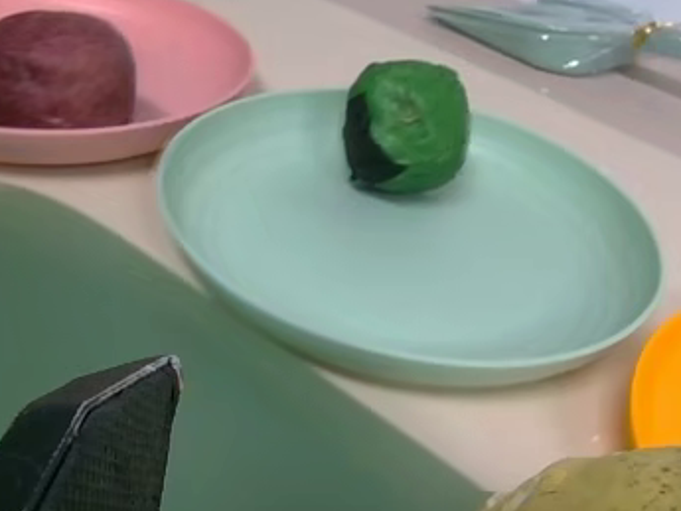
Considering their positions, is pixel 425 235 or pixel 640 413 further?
pixel 425 235

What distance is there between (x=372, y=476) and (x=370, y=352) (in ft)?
0.129

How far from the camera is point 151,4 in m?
0.433

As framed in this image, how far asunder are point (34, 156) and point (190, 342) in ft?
0.373

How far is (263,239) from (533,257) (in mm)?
108

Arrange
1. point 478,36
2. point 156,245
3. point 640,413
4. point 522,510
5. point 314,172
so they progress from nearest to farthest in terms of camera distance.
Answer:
point 522,510 < point 640,413 < point 156,245 < point 314,172 < point 478,36

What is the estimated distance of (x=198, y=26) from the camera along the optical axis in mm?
420

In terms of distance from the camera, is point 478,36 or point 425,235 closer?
point 425,235

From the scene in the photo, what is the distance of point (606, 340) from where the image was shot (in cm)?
24.6

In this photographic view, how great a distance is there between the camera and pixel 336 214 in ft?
1.053

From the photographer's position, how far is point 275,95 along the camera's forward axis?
14.10 inches

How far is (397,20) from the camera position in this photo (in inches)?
21.97

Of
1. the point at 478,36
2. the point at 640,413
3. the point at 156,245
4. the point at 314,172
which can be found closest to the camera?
the point at 640,413

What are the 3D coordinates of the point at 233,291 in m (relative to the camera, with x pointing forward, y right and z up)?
(0.247, -0.033, -0.012)

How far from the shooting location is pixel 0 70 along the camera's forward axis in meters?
0.304

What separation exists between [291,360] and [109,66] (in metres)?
0.150

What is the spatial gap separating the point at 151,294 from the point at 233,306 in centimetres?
3.0

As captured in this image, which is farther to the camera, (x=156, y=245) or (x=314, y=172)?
(x=314, y=172)

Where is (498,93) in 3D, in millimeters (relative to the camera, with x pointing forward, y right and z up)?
(471, 94, 95)

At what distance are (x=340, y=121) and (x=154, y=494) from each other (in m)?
0.297

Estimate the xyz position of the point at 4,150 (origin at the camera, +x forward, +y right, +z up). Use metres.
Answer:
(0.303, -0.126, 0.039)

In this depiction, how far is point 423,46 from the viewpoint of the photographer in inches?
20.34

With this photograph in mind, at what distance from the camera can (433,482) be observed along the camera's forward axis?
0.211m
